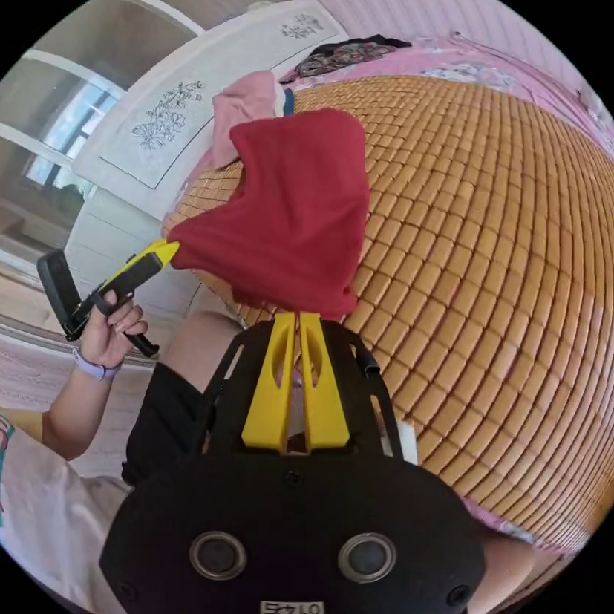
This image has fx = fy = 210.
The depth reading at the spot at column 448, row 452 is 15.0 cm.
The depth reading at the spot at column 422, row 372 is 19.0 cm.
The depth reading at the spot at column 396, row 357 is 20.8 cm.
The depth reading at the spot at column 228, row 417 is 6.1 cm.
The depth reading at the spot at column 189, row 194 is 66.4 cm.
